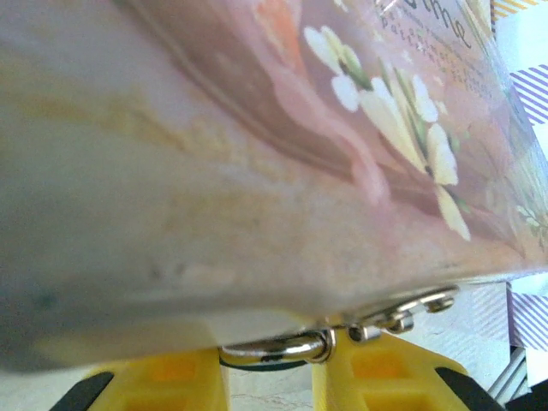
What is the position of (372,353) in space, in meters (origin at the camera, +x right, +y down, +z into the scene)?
(0.022, 0.031, 0.071)

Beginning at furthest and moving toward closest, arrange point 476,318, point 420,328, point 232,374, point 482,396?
point 476,318 → point 420,328 → point 232,374 → point 482,396

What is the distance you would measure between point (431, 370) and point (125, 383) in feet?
0.183

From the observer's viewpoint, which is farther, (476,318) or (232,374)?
(476,318)

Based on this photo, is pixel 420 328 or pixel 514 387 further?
pixel 514 387

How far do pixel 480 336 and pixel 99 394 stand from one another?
0.477 meters

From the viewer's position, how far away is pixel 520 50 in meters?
0.514

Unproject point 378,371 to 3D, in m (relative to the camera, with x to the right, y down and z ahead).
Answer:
(0.023, 0.035, 0.071)

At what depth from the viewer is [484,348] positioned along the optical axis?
420mm

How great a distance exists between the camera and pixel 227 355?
7.0cm

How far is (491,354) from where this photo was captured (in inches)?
17.21

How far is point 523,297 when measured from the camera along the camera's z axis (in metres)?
0.535

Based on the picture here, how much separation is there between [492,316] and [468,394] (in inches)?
19.06

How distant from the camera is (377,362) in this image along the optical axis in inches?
2.78

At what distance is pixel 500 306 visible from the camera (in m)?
0.467

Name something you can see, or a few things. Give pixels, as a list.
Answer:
- pink tin (257, 128)
- padlock (282, 347)

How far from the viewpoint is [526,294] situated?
53.1 cm
